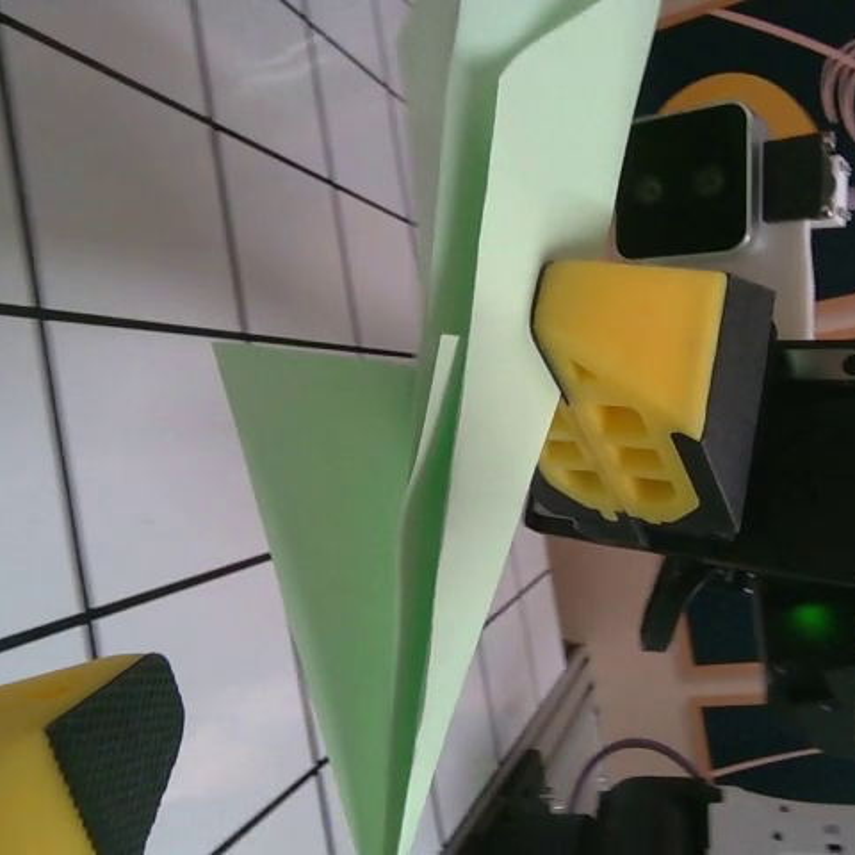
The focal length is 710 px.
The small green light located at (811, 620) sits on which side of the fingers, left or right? Right
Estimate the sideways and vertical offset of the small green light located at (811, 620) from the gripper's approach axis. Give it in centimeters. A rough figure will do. Right: 11cm, then down: 10cm
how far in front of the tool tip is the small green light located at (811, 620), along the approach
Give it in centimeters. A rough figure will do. 13cm
